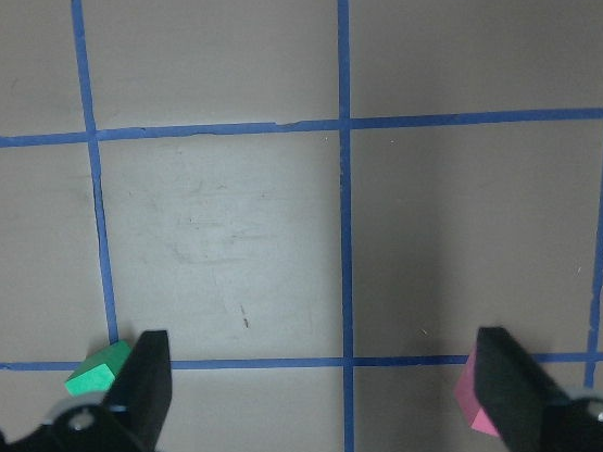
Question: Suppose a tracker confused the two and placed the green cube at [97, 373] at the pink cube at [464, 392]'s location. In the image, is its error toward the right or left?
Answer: right

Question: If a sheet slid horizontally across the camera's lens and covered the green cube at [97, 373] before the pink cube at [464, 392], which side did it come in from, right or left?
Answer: left

